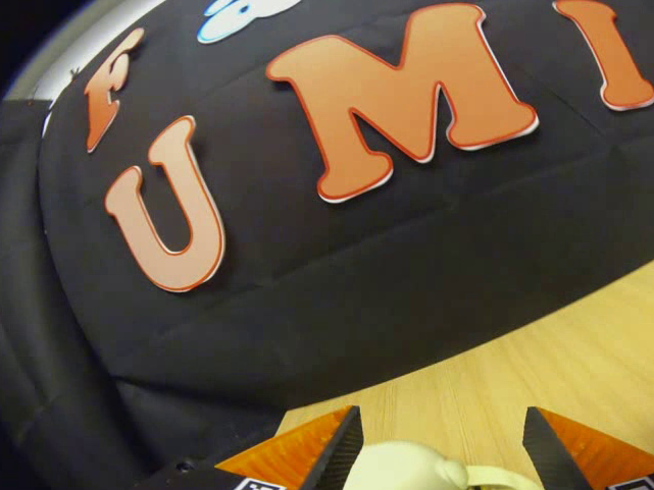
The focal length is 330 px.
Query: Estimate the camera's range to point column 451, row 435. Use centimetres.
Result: Close to 39.6 cm.
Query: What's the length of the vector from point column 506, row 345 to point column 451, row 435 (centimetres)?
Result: Roughly 25.3 cm in a straight line.
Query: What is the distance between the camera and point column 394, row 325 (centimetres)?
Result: 58.7 cm, roughly.
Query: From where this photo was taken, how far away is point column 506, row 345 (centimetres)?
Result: Roughly 54.2 cm.
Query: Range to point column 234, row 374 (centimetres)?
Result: Around 70.4 cm.
